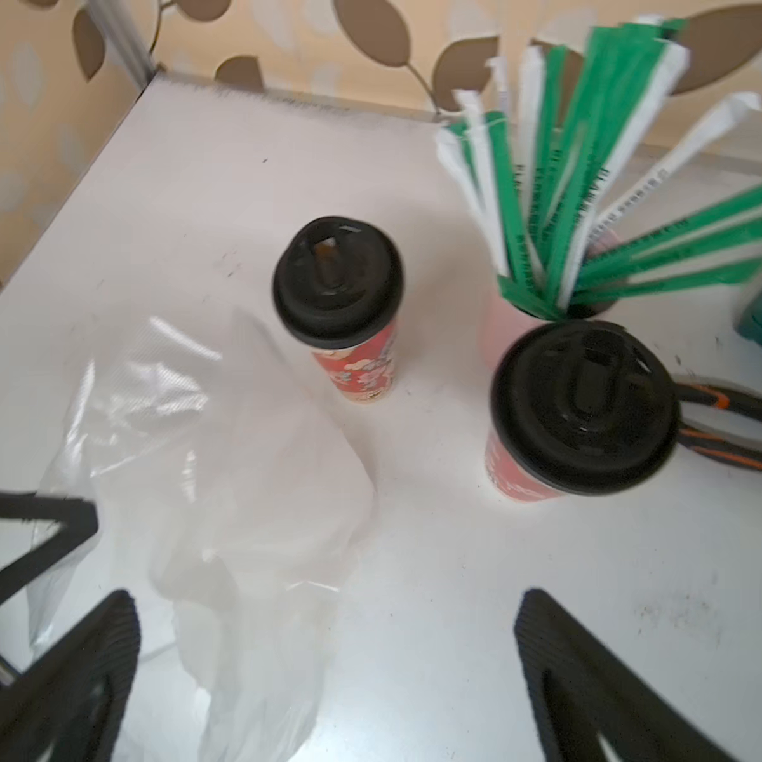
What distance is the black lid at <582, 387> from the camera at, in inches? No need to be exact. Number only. 8
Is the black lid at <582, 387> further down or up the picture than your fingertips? Up
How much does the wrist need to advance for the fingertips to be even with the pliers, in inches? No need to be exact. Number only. 10
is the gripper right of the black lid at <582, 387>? No
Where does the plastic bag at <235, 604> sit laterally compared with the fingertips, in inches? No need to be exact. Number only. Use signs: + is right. -3
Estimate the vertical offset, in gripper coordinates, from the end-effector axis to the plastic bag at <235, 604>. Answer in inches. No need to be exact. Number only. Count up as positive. -10
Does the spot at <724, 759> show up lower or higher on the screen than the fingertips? Lower
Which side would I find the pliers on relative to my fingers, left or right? right
